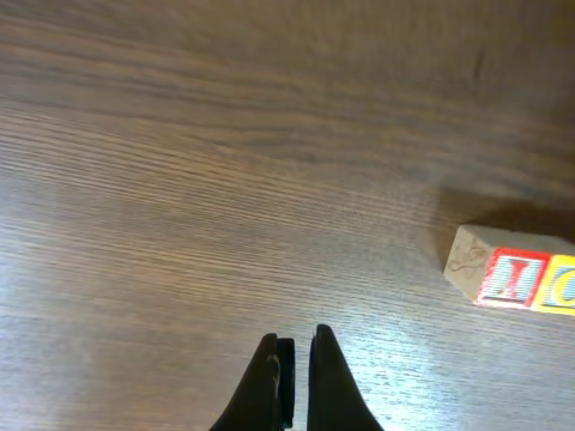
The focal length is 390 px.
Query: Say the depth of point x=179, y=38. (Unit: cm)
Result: 15.9cm
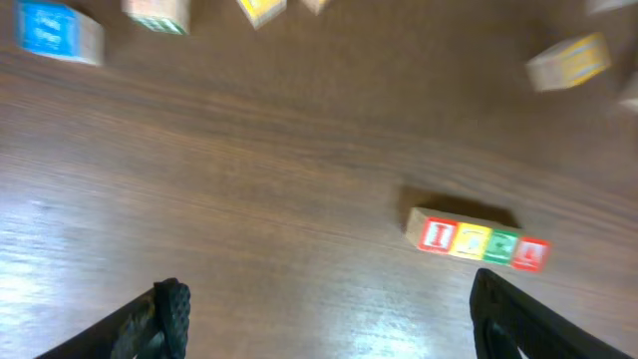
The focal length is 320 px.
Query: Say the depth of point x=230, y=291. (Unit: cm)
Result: 28.4cm
